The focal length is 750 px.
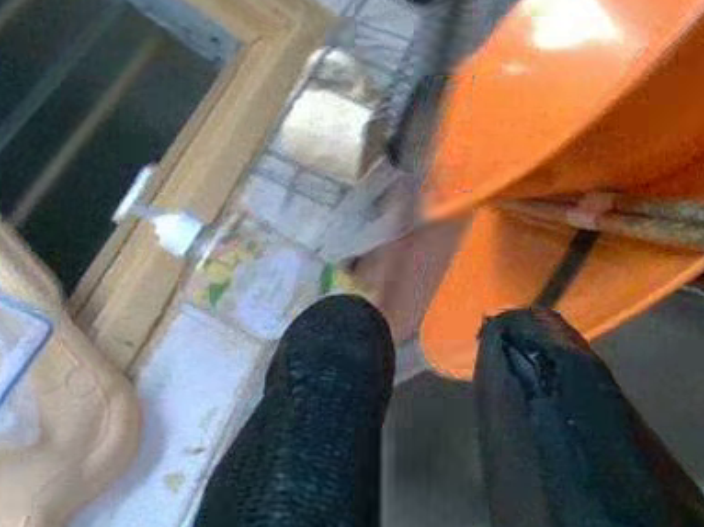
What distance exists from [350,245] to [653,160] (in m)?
0.380

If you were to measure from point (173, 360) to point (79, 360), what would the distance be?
0.248ft

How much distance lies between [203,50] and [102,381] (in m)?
0.427

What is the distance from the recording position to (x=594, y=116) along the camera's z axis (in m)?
0.197

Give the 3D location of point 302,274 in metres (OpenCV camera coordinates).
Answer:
(-0.035, 0.008, 0.522)

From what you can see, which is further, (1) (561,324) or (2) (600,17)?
(2) (600,17)

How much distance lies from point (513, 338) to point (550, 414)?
0.057 ft

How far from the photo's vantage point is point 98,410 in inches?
21.31

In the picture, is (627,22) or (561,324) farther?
(627,22)

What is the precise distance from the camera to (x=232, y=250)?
0.511 metres

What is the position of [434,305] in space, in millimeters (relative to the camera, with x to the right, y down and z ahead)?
(38, 20, 344)

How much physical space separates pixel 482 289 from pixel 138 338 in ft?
1.185

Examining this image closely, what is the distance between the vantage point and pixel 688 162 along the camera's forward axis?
0.240 meters

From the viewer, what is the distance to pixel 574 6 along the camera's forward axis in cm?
34.8

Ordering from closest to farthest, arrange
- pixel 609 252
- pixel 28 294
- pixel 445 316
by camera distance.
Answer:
pixel 609 252 < pixel 445 316 < pixel 28 294

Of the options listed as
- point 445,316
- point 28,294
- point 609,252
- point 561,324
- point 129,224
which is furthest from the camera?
point 129,224

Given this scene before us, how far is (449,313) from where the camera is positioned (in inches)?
12.94

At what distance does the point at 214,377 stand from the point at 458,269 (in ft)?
1.021

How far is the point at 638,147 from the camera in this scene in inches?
8.81

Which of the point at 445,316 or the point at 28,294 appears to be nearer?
the point at 445,316

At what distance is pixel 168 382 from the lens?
0.591m

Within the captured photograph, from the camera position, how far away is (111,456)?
53.5 cm

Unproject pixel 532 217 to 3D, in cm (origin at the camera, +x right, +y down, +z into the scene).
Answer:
(8.0, -2.0, 32.9)
